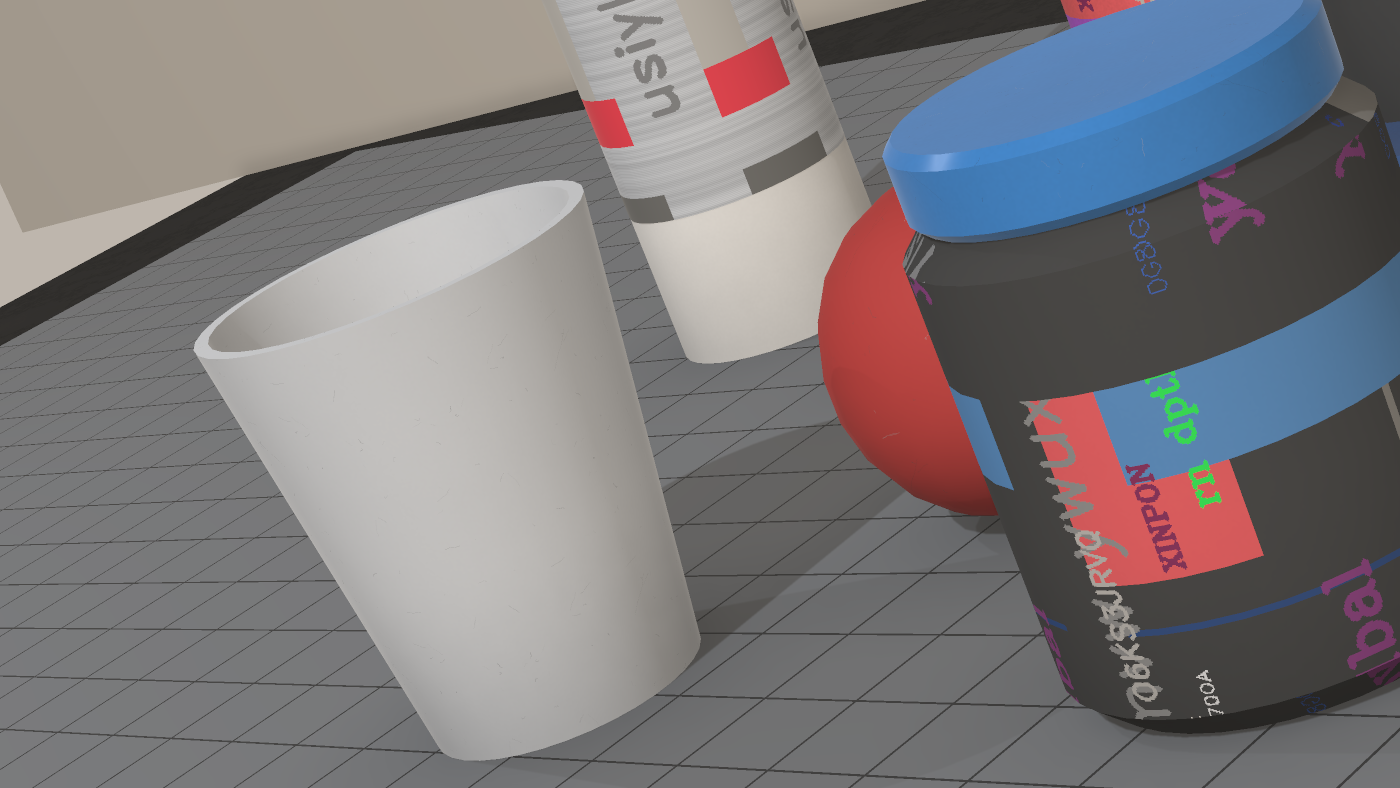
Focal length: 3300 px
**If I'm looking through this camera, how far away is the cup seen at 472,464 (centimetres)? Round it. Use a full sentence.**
The distance between the lens and the cup seen at 472,464 is 61 cm.

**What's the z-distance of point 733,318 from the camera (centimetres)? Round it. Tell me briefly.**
The camera's distance to point 733,318 comes out to 84 cm.

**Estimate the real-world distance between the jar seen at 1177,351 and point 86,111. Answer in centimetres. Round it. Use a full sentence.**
A straight line from the jar seen at 1177,351 to point 86,111 would be 566 cm long.

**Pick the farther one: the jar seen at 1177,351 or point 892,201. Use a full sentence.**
Of the jar seen at 1177,351 and point 892,201, the more remote from the camera is point 892,201.

